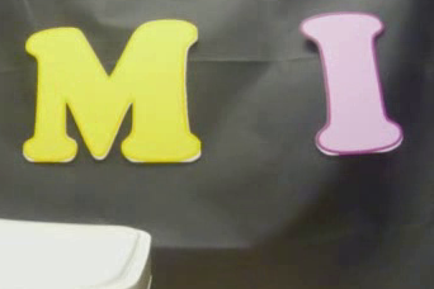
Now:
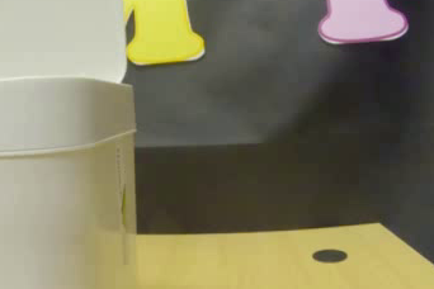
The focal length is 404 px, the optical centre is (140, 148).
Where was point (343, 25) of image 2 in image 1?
[340, 137]
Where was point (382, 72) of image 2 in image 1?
[371, 181]
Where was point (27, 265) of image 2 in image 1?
out of view
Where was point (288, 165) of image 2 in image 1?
[272, 266]
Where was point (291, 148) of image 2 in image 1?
[276, 251]
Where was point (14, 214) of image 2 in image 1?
out of view
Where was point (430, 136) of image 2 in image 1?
[409, 238]
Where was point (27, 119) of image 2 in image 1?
out of view
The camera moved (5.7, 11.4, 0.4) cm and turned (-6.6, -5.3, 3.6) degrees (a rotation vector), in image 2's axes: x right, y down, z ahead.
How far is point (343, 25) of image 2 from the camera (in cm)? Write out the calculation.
Same point in image 1: (340, 137)
Lens distortion: too large to triangulate
Estimated depth: about 59.6 cm
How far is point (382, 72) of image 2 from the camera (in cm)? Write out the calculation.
Same point in image 1: (371, 181)
Lens distortion: too large to triangulate
Estimated depth: about 59.3 cm
